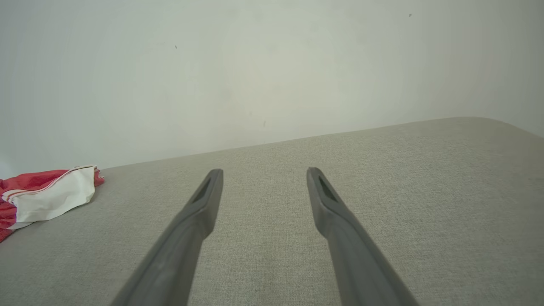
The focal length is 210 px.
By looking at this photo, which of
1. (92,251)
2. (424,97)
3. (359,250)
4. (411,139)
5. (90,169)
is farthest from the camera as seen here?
(424,97)

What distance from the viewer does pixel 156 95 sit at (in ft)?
1.990

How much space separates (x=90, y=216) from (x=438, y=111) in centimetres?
81.6

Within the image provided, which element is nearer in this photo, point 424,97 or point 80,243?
point 80,243

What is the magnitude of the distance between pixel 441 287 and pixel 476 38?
2.017ft

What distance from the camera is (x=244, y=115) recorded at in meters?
0.610

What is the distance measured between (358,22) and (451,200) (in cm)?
45.6

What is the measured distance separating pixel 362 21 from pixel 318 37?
105mm

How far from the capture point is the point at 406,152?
315 millimetres

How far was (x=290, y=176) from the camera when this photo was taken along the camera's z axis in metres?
0.315

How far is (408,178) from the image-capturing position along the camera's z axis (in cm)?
26.3

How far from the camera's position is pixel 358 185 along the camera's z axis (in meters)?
0.266

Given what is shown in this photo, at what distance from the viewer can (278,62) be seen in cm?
53.4

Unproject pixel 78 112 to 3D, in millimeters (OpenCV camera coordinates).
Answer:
(-646, -187, 656)

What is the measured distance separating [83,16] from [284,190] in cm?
72.6

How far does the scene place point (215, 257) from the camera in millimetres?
218

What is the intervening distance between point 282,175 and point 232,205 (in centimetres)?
9.0

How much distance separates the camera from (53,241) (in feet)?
0.959

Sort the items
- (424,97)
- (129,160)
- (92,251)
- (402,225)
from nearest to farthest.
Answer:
1. (402,225)
2. (92,251)
3. (424,97)
4. (129,160)

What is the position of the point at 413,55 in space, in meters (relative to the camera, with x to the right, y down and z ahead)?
(0.341, -0.278, 0.497)

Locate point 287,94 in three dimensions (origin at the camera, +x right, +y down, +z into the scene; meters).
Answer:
(0.036, -0.207, 0.570)

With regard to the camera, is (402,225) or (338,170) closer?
(402,225)

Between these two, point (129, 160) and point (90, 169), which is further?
point (129, 160)
